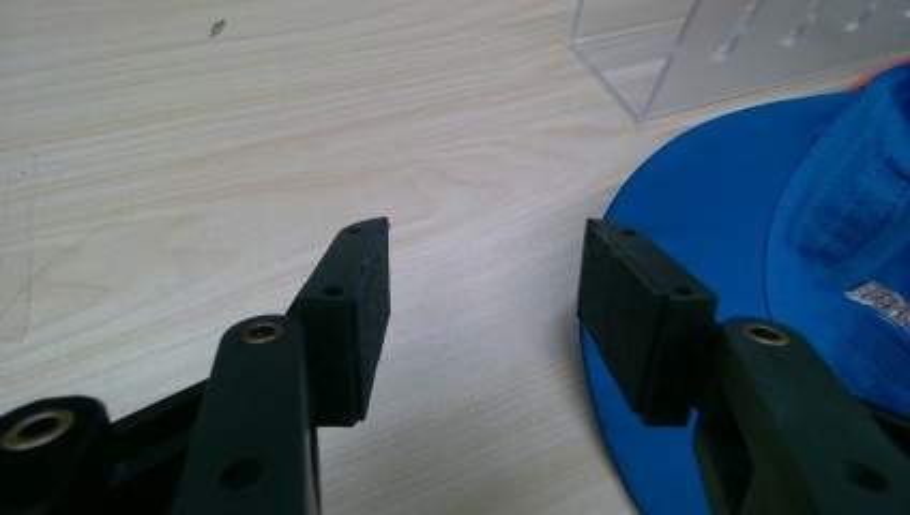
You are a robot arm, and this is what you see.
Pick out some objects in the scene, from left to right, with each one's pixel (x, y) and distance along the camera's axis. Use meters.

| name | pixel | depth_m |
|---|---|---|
| clear acrylic holder | [657, 56] | 0.239 |
| blue cap | [795, 213] | 0.157 |

